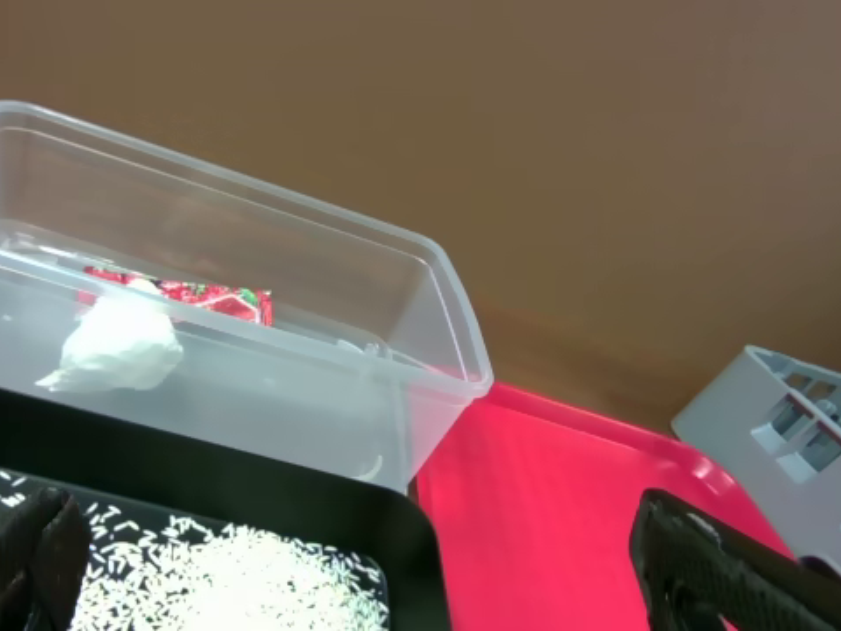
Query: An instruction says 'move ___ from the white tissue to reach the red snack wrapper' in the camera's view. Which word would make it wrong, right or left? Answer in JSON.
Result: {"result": "left"}
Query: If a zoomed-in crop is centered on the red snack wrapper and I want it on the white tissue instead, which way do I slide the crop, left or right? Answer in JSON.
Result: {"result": "left"}
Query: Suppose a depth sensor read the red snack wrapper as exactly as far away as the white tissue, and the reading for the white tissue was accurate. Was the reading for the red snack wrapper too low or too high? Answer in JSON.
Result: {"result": "too low"}
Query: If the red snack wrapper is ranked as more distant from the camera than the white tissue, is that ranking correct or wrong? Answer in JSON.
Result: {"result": "correct"}
